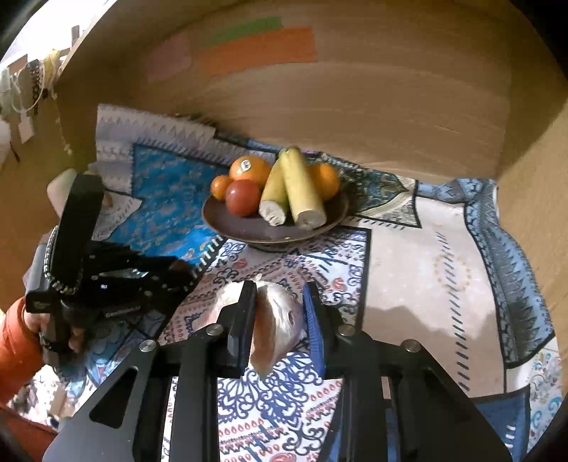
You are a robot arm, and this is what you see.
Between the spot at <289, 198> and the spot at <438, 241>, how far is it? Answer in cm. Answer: 19.8 cm.
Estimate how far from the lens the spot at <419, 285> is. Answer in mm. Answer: 187 mm.
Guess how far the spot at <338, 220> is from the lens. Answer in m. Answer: 0.241 m.
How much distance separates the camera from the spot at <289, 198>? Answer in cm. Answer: 24.5 cm.
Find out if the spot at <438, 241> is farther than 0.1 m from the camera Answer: Yes.
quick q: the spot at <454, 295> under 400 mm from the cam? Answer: Yes.
